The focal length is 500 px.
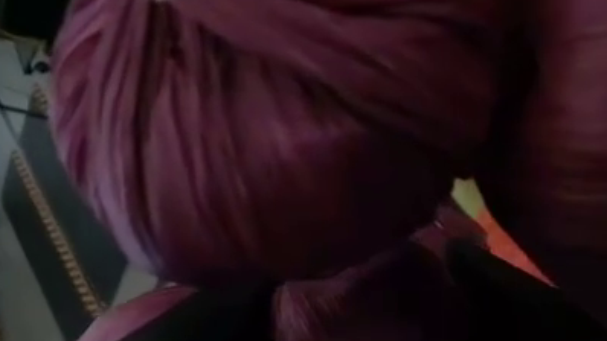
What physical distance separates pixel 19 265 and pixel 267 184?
3925 mm

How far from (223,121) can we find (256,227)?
0.048 ft

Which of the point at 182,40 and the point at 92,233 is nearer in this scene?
the point at 182,40

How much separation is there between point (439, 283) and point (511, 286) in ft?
0.053

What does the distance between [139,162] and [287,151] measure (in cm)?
2.0

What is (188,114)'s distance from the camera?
2.51 inches

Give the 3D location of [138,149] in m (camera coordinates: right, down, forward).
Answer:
(-0.022, -0.003, 0.066)

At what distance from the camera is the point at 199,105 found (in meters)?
0.063

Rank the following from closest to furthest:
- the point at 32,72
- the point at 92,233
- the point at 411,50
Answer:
the point at 411,50
the point at 92,233
the point at 32,72

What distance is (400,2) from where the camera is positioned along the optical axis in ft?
0.200

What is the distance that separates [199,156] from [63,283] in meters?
3.309

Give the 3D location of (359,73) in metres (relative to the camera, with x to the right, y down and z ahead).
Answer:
(0.007, -0.012, 0.061)

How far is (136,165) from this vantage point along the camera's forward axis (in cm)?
6.7

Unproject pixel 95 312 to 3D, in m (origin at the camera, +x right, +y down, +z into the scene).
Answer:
(-1.141, 0.784, 2.738)

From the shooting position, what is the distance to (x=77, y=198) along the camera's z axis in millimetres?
2837

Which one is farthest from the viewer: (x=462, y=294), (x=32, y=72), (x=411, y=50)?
(x=32, y=72)

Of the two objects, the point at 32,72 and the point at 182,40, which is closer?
the point at 182,40

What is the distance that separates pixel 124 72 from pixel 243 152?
0.019 metres

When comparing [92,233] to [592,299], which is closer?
[592,299]

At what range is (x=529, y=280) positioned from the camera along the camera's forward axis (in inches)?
3.19

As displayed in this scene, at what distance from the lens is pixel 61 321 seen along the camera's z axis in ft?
9.870

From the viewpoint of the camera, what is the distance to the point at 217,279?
7.2cm

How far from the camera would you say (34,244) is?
3.236m
